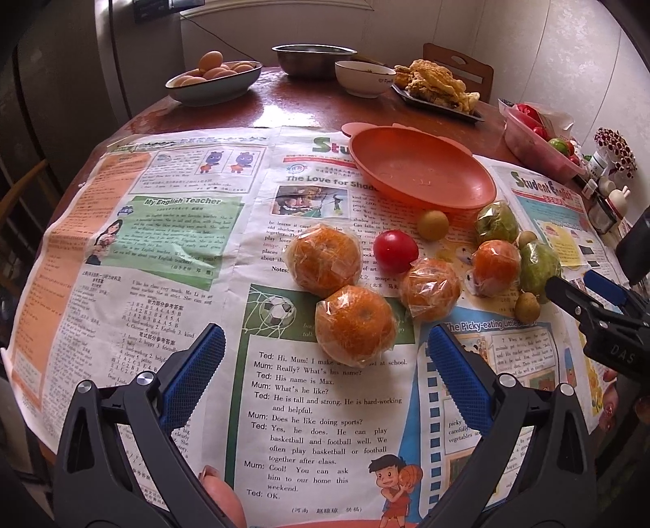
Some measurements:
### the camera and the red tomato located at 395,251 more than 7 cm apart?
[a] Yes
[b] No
[a]

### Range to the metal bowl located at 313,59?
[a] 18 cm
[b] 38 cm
[b]

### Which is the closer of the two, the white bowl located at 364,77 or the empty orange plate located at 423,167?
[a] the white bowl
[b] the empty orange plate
[b]

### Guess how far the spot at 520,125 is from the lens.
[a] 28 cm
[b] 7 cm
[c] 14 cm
[a]

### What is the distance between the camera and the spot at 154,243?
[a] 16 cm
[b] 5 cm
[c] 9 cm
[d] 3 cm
[a]

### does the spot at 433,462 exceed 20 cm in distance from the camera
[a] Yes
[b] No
[b]

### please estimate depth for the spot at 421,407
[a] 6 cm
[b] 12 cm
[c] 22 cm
[b]

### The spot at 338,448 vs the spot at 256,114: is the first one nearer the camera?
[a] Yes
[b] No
[a]

